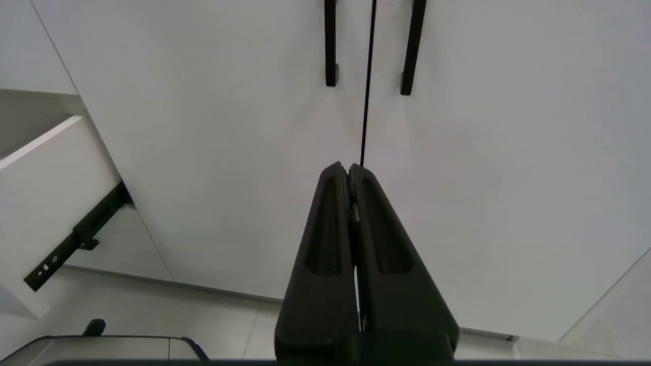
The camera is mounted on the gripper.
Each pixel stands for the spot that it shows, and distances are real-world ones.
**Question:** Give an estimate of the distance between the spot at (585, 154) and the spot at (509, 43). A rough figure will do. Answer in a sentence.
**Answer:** The real-world distance between the spot at (585, 154) and the spot at (509, 43) is approximately 166 mm.

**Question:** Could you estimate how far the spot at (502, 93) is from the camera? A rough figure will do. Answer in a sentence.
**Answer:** The distance between the lens and the spot at (502, 93) is 344 mm.

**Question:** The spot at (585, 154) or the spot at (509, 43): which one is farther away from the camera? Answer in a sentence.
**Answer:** Between the spot at (585, 154) and the spot at (509, 43), the object deeper in the scene is the spot at (585, 154).

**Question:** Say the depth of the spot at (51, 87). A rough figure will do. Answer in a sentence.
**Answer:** The spot at (51, 87) appears at a camera distance of 444 mm.

